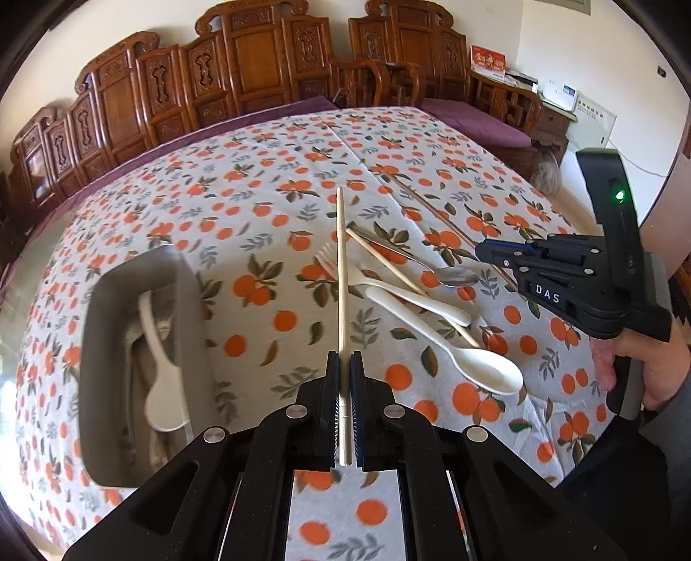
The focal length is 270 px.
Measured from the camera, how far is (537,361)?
0.194 metres

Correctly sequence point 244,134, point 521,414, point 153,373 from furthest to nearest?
point 244,134
point 153,373
point 521,414

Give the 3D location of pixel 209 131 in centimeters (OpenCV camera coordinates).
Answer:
(-56.3, -67.3, 84.9)

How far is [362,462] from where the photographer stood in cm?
6.7

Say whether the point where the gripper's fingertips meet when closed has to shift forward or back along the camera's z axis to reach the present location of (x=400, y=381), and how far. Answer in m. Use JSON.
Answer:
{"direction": "forward", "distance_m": 0.062}

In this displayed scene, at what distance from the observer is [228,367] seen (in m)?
0.199

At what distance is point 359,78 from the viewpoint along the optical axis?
69.8cm

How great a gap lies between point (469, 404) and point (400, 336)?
81mm

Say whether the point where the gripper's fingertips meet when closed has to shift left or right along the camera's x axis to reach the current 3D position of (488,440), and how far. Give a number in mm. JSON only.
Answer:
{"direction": "right", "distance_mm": 42}

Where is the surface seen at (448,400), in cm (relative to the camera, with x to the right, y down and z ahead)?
(8.0, 8.3, 18.2)

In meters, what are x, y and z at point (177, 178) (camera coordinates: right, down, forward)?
(-0.318, -0.218, 0.397)

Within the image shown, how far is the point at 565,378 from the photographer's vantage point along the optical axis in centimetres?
18.0

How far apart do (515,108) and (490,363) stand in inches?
54.19

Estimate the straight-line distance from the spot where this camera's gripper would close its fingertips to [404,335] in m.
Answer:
0.098

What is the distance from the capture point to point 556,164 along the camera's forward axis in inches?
44.60

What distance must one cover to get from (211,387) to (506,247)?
271 mm

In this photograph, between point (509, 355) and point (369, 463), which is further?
point (509, 355)

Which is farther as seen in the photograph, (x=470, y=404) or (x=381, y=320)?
(x=381, y=320)

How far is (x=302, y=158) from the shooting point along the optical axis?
39.7 centimetres

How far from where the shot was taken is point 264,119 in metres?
0.859

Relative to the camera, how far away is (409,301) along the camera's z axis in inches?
9.19

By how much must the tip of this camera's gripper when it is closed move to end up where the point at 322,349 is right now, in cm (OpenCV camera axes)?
(-1.8, 1.0, 7.9)

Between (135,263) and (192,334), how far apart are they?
11.4 cm

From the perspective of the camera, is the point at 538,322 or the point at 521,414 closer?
the point at 521,414

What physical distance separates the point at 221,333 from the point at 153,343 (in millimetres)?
66

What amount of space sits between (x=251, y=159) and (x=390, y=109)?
422 mm

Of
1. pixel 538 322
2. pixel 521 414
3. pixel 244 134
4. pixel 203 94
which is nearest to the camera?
pixel 521 414
